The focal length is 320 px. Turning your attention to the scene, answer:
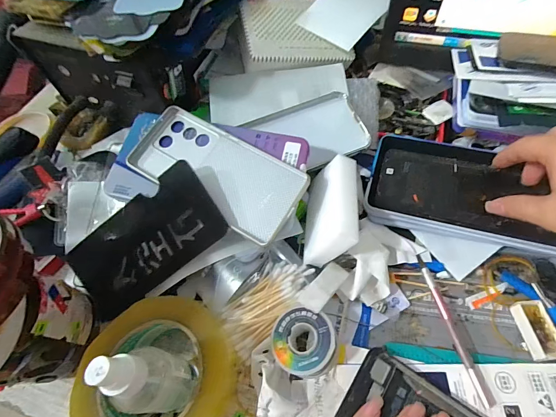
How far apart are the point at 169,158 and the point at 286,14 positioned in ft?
0.763

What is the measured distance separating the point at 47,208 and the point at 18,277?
0.199 metres

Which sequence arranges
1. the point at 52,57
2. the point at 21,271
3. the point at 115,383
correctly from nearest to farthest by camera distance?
the point at 115,383 → the point at 21,271 → the point at 52,57

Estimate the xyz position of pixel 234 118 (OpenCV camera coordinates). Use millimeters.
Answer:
(-48, -103, 363)

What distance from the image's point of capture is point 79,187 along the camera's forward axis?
14.51 inches

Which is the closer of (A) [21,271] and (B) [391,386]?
(A) [21,271]

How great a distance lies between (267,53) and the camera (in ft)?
1.223

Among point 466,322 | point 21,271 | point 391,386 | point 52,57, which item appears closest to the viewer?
point 21,271

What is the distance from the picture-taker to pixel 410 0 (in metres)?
0.337

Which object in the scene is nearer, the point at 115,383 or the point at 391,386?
the point at 115,383

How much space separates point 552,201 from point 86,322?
0.394 m

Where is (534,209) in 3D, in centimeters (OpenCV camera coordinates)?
(20.4, 0.0, 24.8)

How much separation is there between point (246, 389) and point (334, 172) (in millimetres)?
212

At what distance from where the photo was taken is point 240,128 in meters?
0.331

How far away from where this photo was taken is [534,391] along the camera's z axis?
261 millimetres

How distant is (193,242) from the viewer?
295mm

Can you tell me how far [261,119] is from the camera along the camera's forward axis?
0.354 meters

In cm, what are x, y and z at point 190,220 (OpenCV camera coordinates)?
(-7.8, 1.0, 29.6)

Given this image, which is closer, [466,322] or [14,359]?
[14,359]

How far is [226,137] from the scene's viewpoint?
32.3 cm

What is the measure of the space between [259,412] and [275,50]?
0.368 metres

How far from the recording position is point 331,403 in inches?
10.82

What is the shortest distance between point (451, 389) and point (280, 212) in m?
0.205
